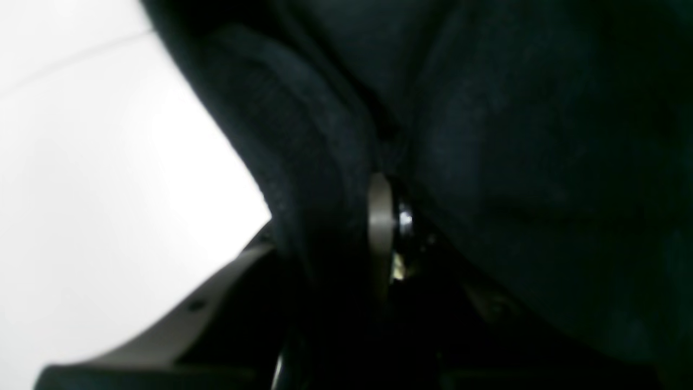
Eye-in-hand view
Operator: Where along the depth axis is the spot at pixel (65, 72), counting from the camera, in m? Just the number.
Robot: 0.148
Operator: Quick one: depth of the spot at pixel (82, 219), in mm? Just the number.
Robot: 176
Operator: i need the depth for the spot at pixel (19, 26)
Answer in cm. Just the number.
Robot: 14.5
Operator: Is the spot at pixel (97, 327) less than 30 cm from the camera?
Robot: Yes
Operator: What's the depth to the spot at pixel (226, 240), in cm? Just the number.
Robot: 14.9
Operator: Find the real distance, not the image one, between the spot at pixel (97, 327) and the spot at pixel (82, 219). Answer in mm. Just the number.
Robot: 80
